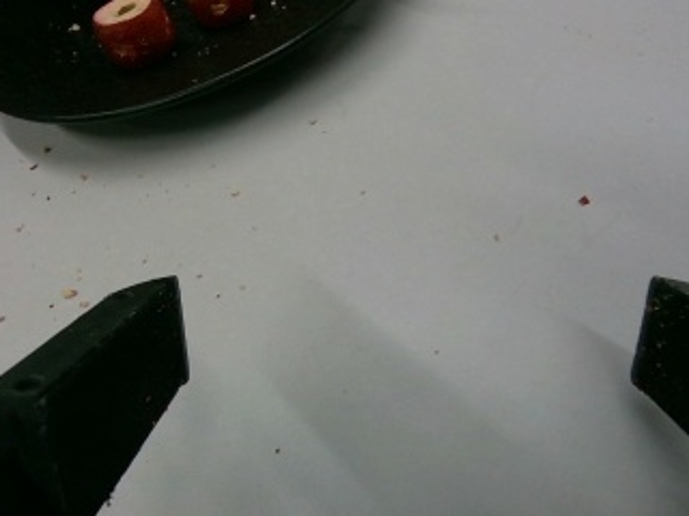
Comparing the surface at (x=188, y=476) with the surface at (x=121, y=213), the nearer to the camera is the surface at (x=188, y=476).
From the surface at (x=188, y=476) to the surface at (x=681, y=362) it is 0.105 m.
The direct distance between the surface at (x=121, y=213) and the surface at (x=115, y=274) works out to 0.027 m.
